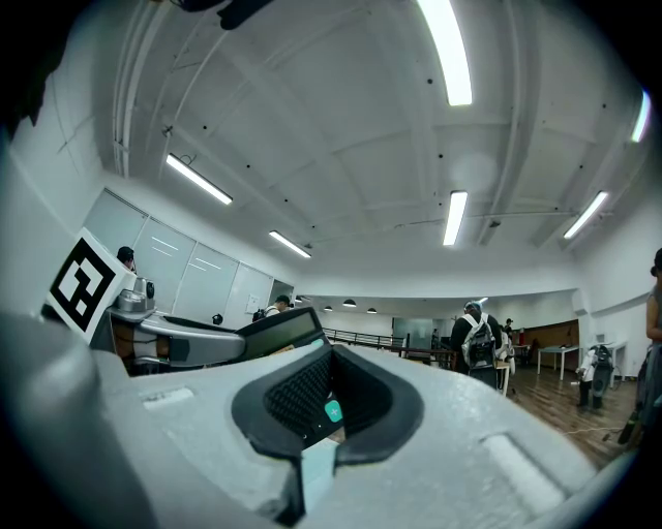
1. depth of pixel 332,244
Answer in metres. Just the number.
4.66
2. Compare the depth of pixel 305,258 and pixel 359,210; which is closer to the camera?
pixel 359,210
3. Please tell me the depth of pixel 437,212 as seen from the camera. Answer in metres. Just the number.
2.67
